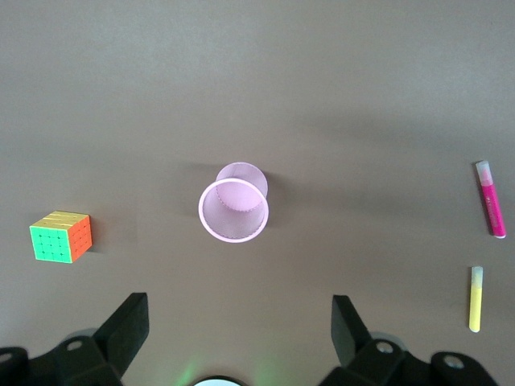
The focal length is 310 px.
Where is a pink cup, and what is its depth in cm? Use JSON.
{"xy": [234, 211], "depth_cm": 49.2}
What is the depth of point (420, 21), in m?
0.395
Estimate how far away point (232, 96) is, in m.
0.441
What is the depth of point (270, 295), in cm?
55.4
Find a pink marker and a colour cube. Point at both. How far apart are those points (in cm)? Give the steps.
Pink marker: pixel (491, 199), depth ≈ 46.5 cm
Colour cube: pixel (61, 236), depth ≈ 47.0 cm
Offset across the image ≈ 65.2 cm
Depth offset = 47.0 − 46.5 = 0.5 cm
Straight-line distance = √(offset across the image² + depth offset²) = √(65.2² + 0.5²) = 65.2 cm
